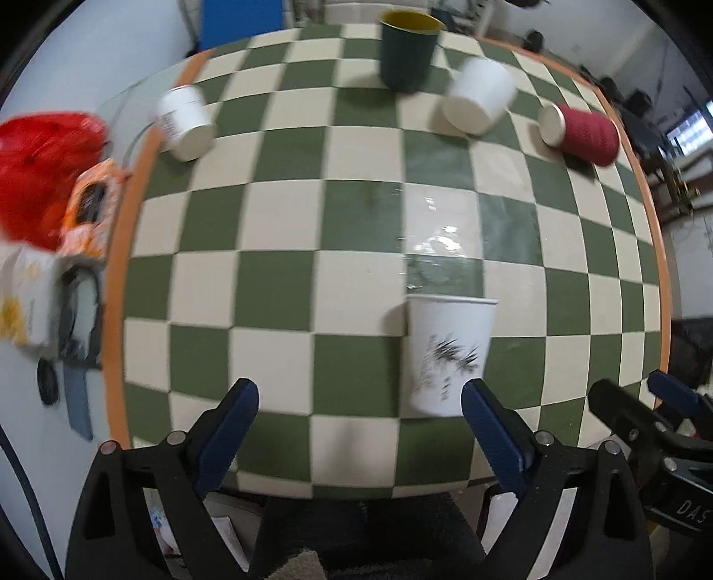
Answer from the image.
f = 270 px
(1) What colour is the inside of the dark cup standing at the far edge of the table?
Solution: Yellow.
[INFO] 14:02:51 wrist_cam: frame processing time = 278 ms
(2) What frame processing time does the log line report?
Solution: The log line reports a frame processing time of 278 ms.
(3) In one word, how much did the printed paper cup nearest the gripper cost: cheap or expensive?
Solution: Unknown; the photo can't show its price.
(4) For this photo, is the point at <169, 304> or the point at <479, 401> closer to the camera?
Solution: The point at <479, 401>.
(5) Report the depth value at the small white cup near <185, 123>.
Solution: 0.223 m.
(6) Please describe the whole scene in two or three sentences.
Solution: A table with a checkered top has several cups on it, some standing and some lying on their sides. Black and blue gripper parts reach in from the bottom of the view. Bags and other items sit off to the left, and a cluttered room is partly visible at the upper right.
